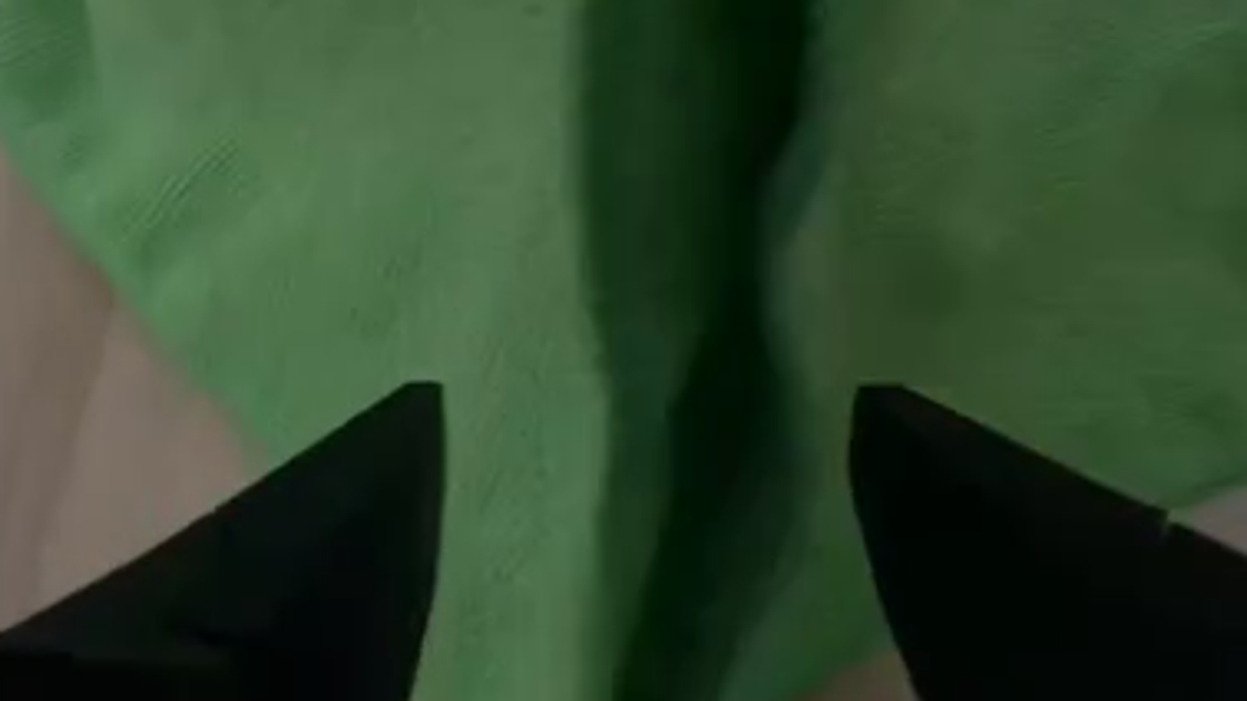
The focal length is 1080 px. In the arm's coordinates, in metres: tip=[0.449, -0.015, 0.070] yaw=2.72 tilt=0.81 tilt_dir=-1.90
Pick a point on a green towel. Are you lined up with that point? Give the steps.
Green towel: at (649, 38)
Going straight down, the gripper lands at: (671, 542)
Error right in the image ≈ 0.000 m
Error up in the image ≈ 0.067 m
Image right, in the arm's axes = (cos(yaw), sin(yaw)) = (cos(2.72), sin(2.72)) = (-0.912, 0.409)
Image up, in the arm's axes = (-sin(yaw), cos(yaw)) = (-0.409, -0.912)
Move = error right * image right + error up * image up = 0.000 * (-0.912, 0.409) + 0.067 * (-0.409, -0.912) = (-0.027, -0.061) m
New position = tip + move = (0.449, -0.015) + (-0.027, -0.061) = (0.422, -0.076) m
Distance to move = sqrt((-0.027)^2 + (-0.061)^2) = 0.067 m
Lined up (within 0.02 m)? 0.067 >= 0.02, so no
